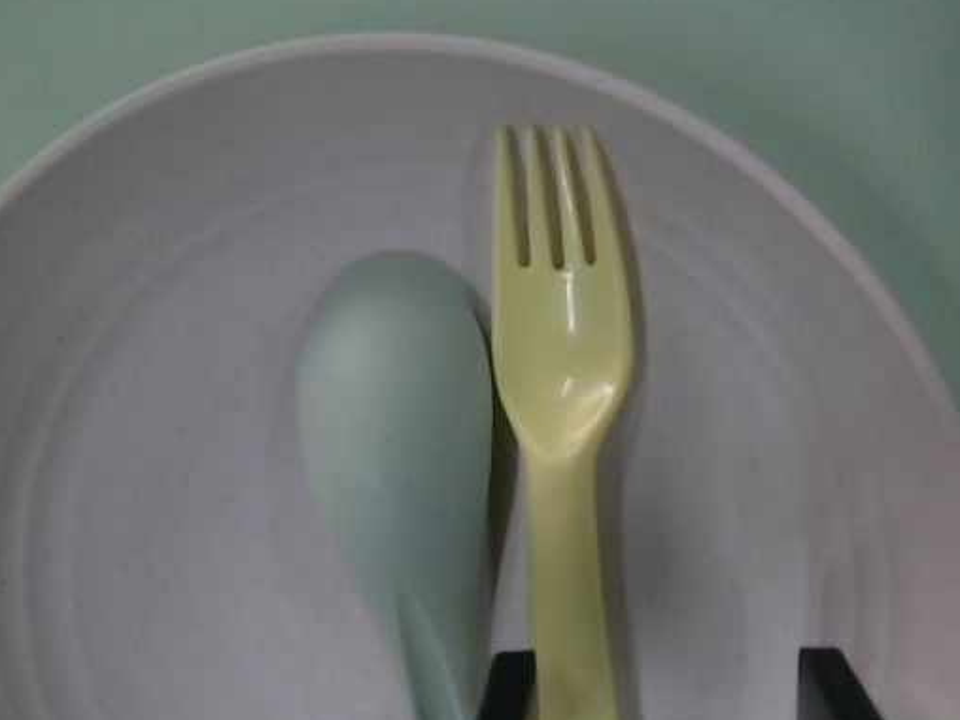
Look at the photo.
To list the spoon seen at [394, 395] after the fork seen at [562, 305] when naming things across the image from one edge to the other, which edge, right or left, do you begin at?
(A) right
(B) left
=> A
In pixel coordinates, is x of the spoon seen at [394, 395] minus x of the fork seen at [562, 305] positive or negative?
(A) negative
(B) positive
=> A
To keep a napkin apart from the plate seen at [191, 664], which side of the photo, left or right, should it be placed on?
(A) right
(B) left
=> A
